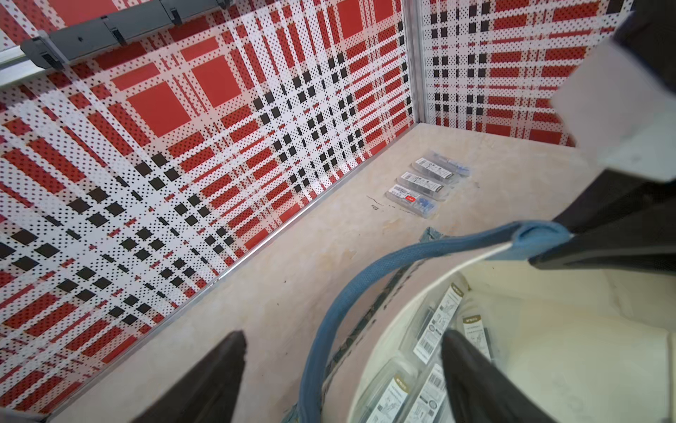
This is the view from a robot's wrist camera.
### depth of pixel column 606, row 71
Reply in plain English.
From the lens, pixel column 606, row 71 is about 7 centimetres away.

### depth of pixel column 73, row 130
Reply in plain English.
From the lens, pixel column 73, row 130 is about 38 centimetres away.

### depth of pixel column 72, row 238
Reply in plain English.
From the lens, pixel column 72, row 238 is about 43 centimetres away.

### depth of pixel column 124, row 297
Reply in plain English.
From the lens, pixel column 124, row 297 is about 52 centimetres away.

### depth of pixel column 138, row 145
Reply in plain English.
From the lens, pixel column 138, row 145 is about 44 centimetres away.

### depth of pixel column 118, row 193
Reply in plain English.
From the lens, pixel column 118, row 193 is about 45 centimetres away.

